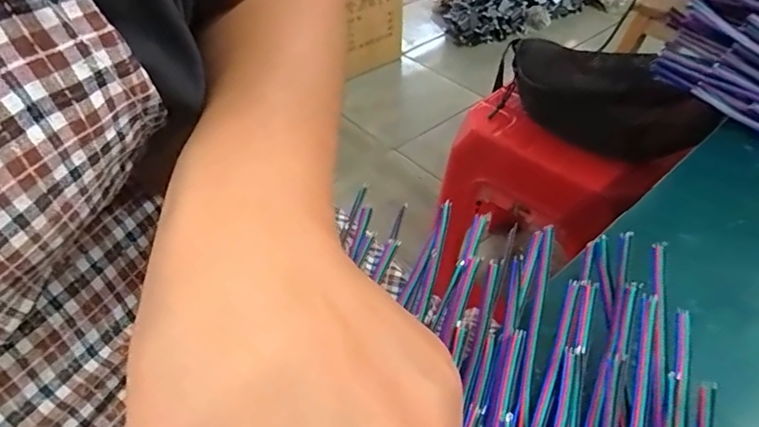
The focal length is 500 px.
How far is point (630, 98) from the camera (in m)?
0.620
